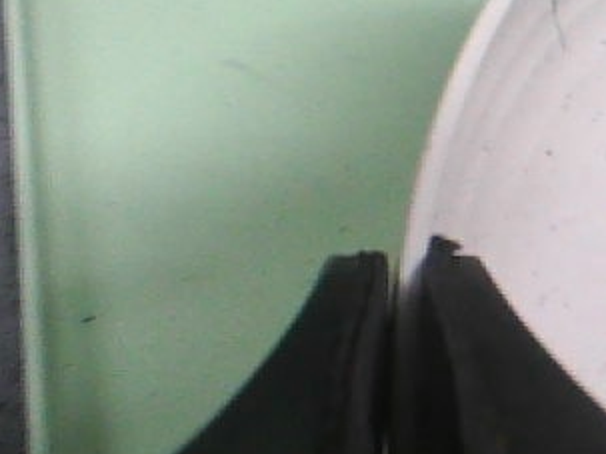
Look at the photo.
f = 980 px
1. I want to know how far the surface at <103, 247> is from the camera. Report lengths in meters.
About 0.250 meters.
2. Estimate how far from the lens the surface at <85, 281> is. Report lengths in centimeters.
Looks like 24.6 centimeters.
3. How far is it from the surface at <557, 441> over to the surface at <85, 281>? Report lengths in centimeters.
That's roughly 18.2 centimeters.
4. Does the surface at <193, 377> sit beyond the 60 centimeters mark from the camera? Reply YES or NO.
NO
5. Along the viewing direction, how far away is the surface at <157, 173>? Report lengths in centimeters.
26.1 centimeters, roughly.
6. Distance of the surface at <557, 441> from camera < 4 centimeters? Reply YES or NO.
NO
